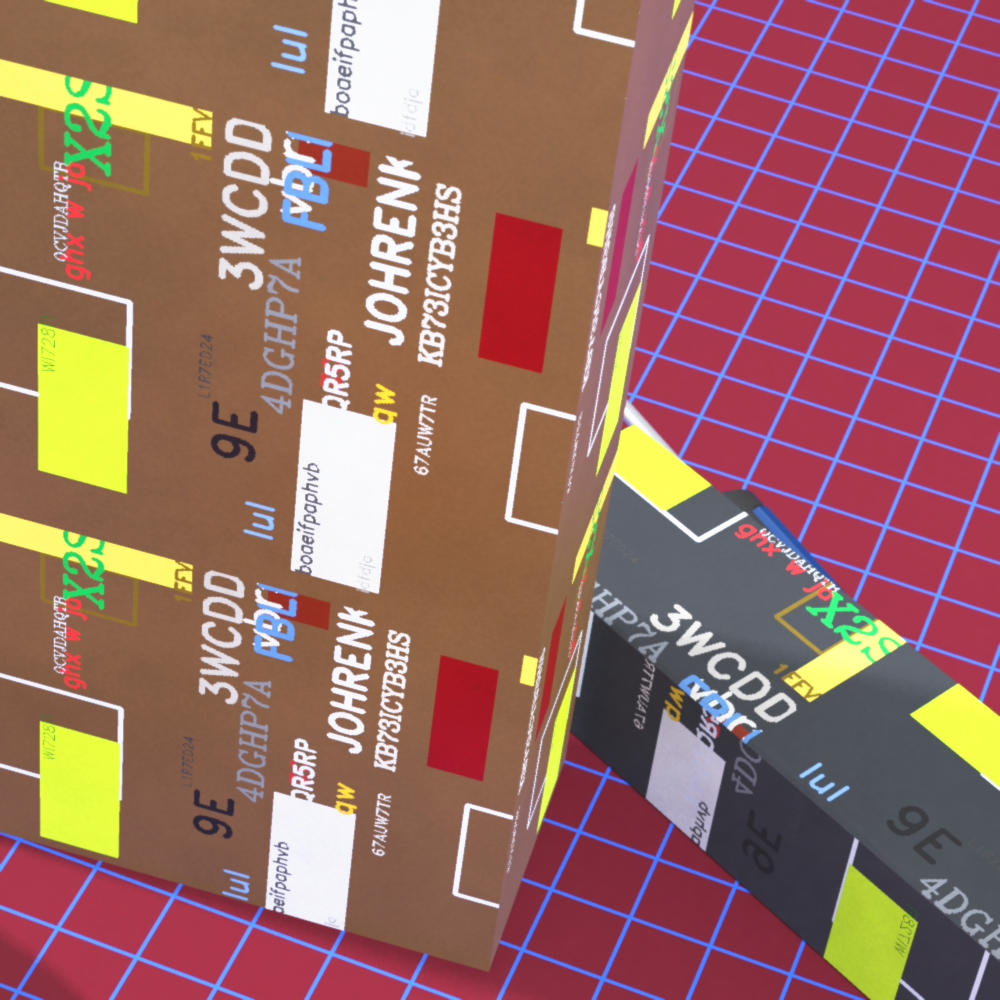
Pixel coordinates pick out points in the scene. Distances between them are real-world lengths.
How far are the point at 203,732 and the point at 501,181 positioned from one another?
0.141 metres

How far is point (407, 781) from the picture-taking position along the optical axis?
53.1 centimetres

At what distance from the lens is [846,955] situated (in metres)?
0.563

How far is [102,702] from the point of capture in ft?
1.769

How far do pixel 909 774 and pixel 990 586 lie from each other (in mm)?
102

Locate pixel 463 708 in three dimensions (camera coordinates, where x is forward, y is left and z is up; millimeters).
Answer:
(515, 6, -36)

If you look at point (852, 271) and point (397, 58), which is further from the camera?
point (852, 271)

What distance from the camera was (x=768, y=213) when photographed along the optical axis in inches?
29.16

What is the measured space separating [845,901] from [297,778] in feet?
0.344

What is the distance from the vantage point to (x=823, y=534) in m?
0.657

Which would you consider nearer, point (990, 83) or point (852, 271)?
point (852, 271)

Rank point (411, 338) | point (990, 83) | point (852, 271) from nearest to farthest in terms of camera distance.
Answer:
point (411, 338) → point (852, 271) → point (990, 83)

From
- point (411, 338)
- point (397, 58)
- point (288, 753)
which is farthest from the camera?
point (288, 753)

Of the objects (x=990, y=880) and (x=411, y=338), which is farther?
(x=990, y=880)

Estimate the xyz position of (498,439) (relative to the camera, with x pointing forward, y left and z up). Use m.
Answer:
(0.473, 0.000, 0.010)

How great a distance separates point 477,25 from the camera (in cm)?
42.4

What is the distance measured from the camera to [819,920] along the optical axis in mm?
566

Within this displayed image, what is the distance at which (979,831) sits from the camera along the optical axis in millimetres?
549

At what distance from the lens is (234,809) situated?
549 millimetres

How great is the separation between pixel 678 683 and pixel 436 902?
0.207 feet

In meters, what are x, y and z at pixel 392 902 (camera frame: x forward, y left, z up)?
(0.553, 0.020, -0.074)

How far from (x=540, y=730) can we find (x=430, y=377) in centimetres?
9.3

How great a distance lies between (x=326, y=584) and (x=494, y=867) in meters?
0.069
